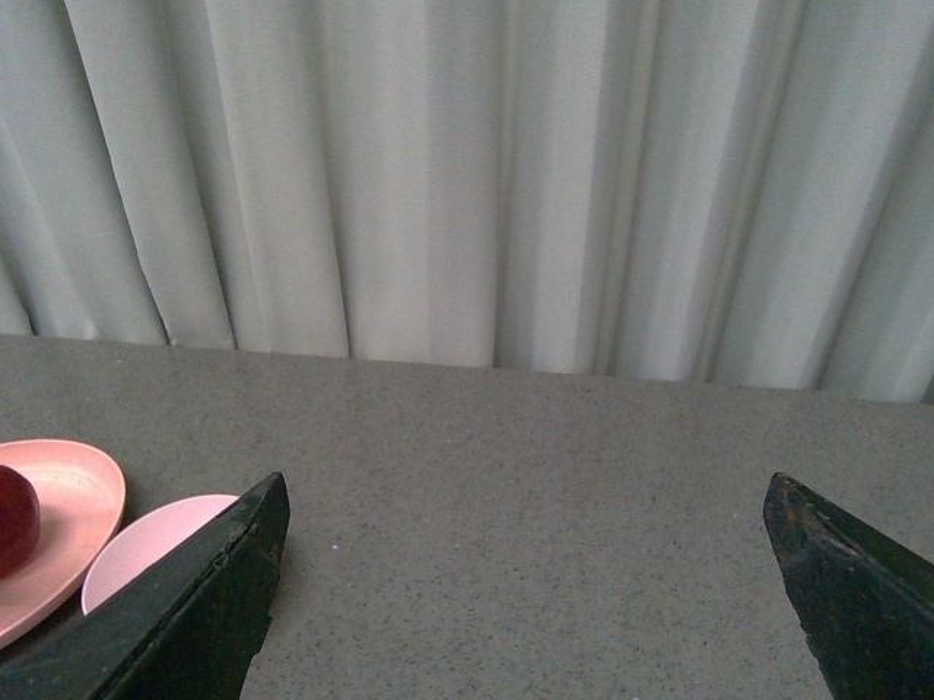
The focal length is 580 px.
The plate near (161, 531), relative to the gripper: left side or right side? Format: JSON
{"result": "left"}

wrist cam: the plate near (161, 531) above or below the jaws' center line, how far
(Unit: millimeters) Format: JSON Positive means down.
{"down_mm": 249}

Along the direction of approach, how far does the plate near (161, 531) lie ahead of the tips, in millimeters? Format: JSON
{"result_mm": 222}

